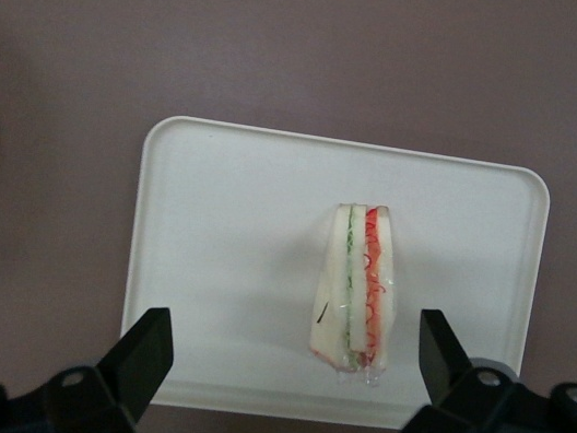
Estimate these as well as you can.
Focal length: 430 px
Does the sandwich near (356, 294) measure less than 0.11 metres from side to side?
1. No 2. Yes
2
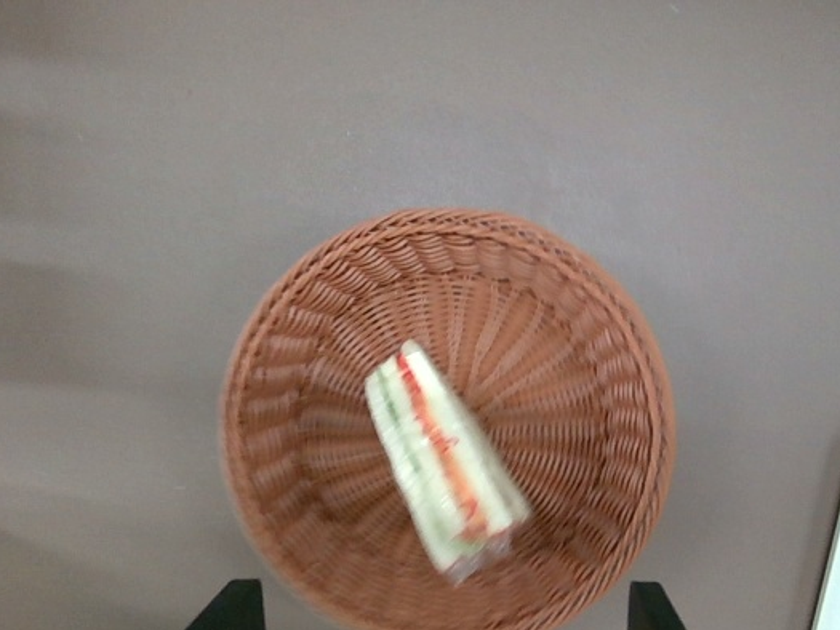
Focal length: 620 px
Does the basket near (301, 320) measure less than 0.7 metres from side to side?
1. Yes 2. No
1
